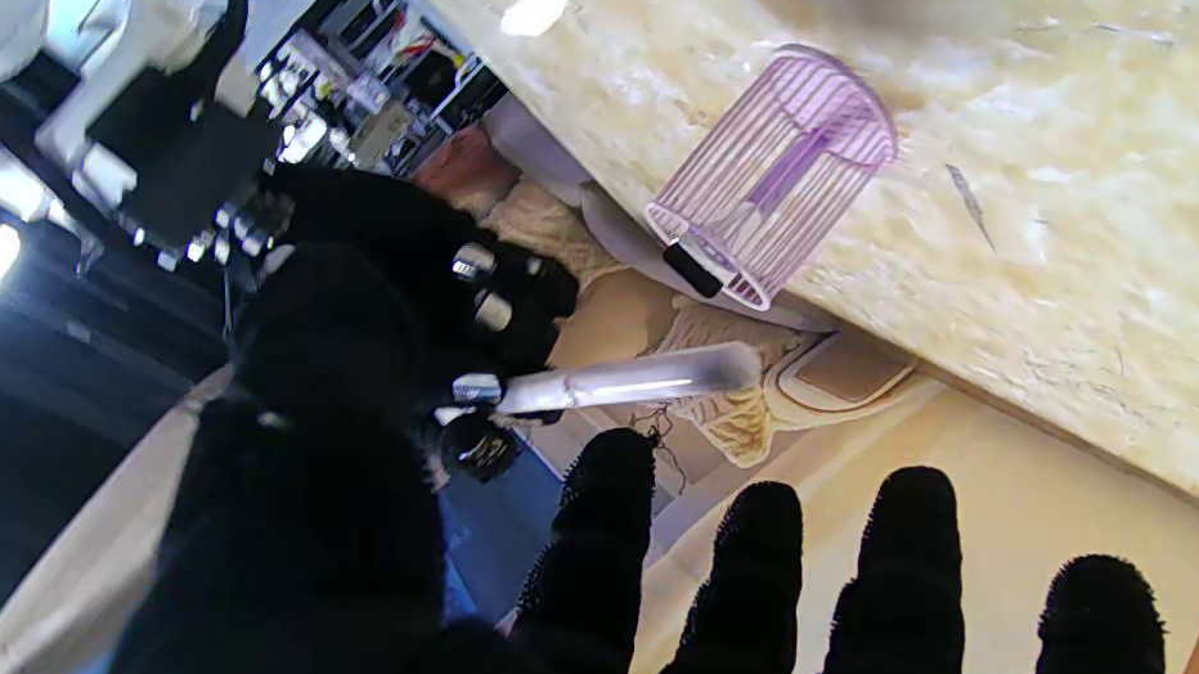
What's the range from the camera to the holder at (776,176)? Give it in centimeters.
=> about 34.4 centimeters
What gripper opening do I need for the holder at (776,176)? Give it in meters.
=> about 0.078 meters
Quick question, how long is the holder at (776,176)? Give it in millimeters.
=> about 118 millimeters
